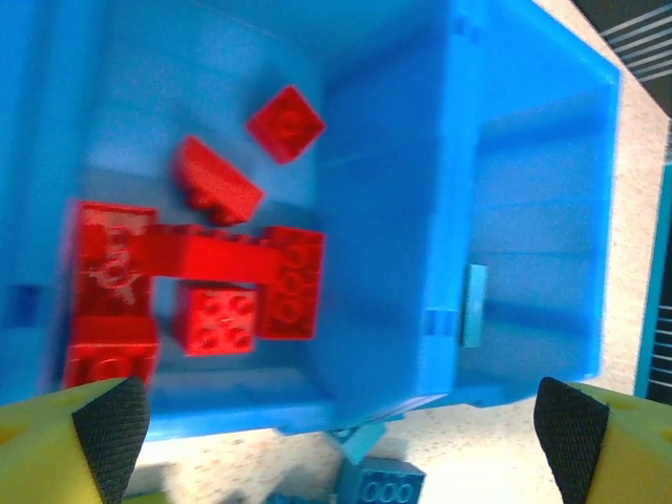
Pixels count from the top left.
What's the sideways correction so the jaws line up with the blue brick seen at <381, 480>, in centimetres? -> 2.9 to the right
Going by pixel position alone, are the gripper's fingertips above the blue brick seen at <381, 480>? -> yes
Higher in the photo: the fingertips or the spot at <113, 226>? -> the spot at <113, 226>
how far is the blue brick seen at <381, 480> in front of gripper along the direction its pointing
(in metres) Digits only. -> 0.113
